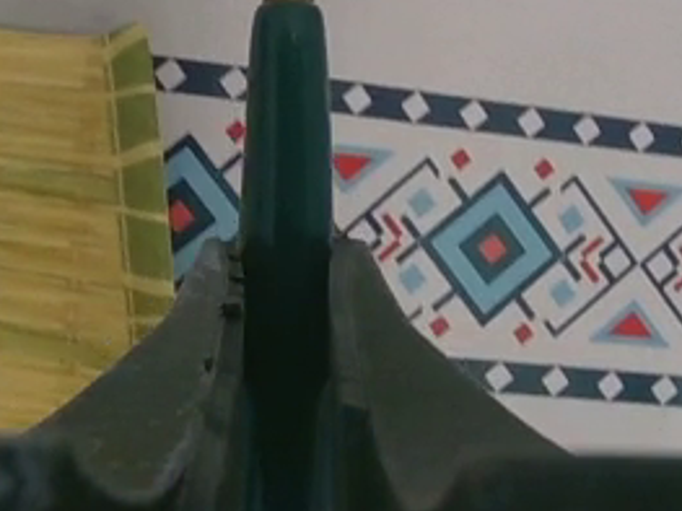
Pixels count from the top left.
[INFO] range to the surface at x=175, y=232 (inches): 11
[INFO] the surface at x=680, y=239 distance from lens (inches): 13
[INFO] farther from camera (the surface at x=198, y=315 vs the surface at x=610, y=408): surface at x=610, y=408
[INFO] dist the surface at x=175, y=232 to the surface at x=618, y=125 (inches): 6
[INFO] distance between the surface at x=610, y=408 and the surface at x=159, y=486 (inches): 11
